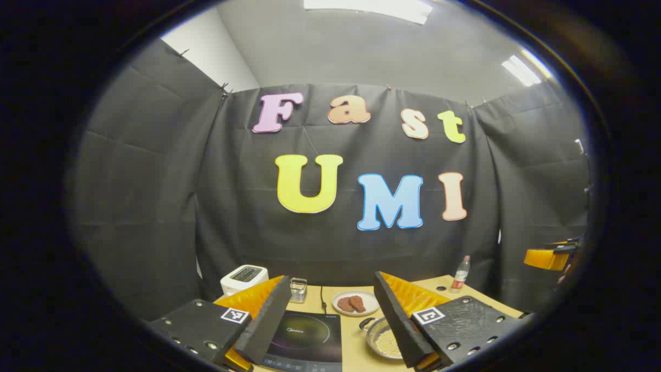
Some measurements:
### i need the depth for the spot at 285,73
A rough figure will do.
192 cm.

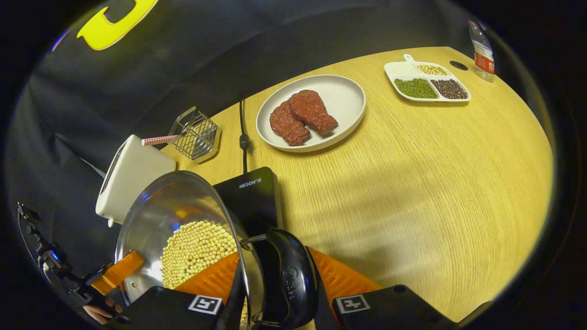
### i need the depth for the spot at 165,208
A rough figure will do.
20 cm.

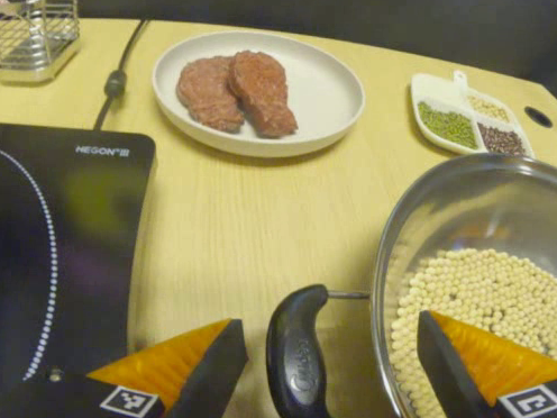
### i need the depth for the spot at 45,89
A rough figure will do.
31 cm.

